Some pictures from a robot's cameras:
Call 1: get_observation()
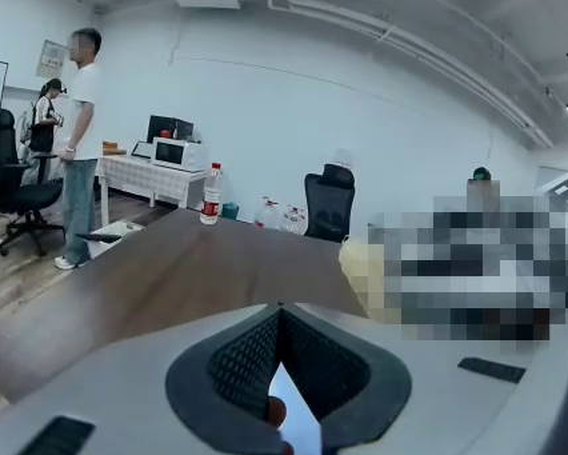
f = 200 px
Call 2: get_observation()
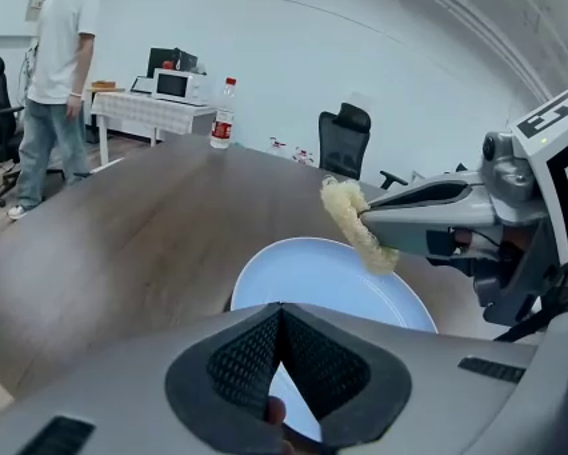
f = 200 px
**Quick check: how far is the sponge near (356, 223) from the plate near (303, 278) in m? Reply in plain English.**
The distance separating the sponge near (356, 223) and the plate near (303, 278) is roughly 0.137 m.

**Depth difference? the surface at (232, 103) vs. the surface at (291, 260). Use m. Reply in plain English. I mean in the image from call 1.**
The range offset of the surface at (232, 103) beyond the surface at (291, 260) is 1.892 m.

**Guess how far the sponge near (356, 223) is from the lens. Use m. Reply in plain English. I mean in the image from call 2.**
The sponge near (356, 223) sits 0.157 m from the camera.

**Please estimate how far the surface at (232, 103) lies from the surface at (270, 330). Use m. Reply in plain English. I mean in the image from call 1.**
Measured point to point, the surface at (232, 103) and the surface at (270, 330) are 3.150 m apart.

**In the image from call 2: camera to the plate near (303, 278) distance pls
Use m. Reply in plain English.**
The distance from the camera to the plate near (303, 278) is 0.270 m.

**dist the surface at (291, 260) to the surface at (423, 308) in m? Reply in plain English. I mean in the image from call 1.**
distance from the surface at (291, 260) to the surface at (423, 308) is roughly 0.542 m

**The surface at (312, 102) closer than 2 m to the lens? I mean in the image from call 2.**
no

